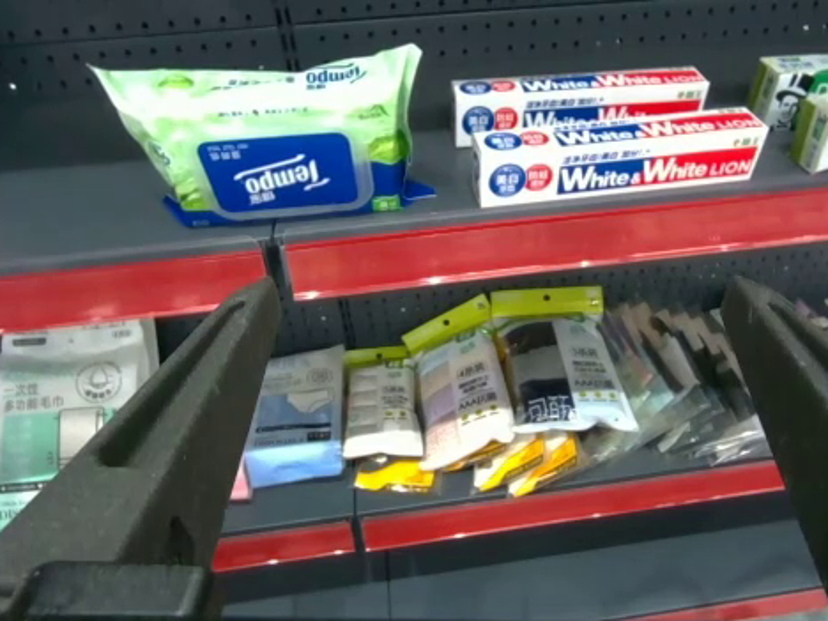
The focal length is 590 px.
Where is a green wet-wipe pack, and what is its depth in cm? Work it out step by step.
Pixel: (275, 144)
Edge pixels: (144, 147), (407, 128)
Apparent size = sqrt((407 - 144)**2 + (147 - 128)**2) = 264 px
Real size ~ 16.4 cm
Depth = focal length * real size / apparent size = 590 * 16.4 / 264 = 36.7 cm
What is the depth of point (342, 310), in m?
0.82
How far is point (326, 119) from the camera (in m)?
0.36
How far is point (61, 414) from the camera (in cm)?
69.9
